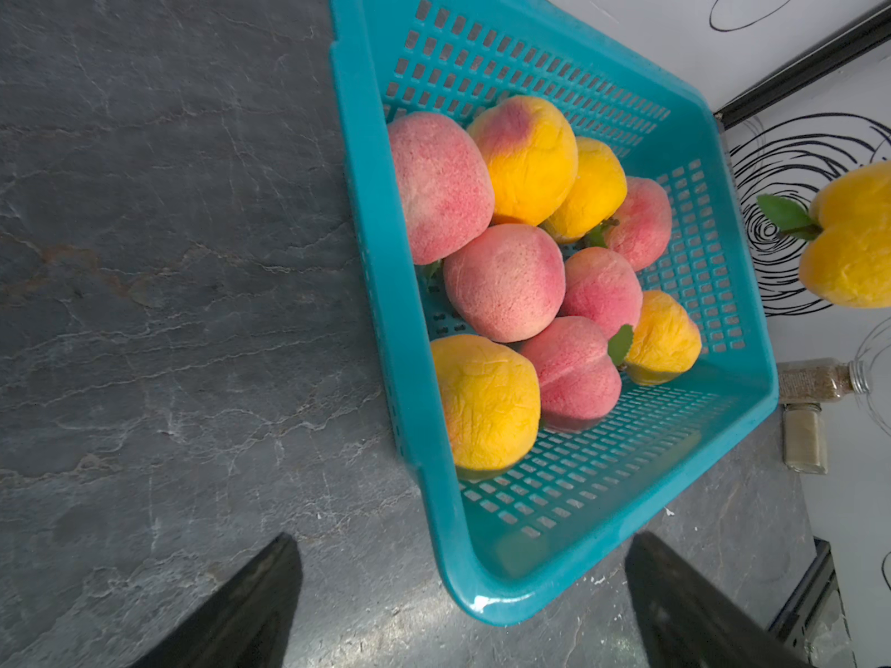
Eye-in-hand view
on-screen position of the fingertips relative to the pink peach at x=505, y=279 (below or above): below
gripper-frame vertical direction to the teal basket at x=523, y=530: down
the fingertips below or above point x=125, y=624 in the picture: above
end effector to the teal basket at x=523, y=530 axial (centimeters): 4.7
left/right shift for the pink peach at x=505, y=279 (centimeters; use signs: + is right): +2.4
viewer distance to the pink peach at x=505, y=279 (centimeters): 21.5
